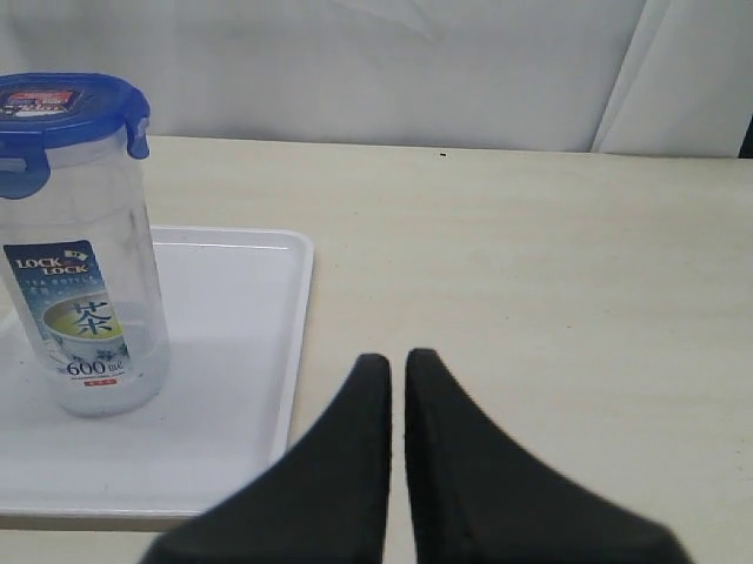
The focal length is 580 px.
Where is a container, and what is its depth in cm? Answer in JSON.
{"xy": [77, 257], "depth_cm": 28.4}
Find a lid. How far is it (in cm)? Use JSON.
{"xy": [51, 111], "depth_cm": 25.8}
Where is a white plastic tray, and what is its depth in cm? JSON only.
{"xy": [166, 458], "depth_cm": 32.5}
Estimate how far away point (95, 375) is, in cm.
32.7
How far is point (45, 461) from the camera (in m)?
0.32
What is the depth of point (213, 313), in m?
0.43
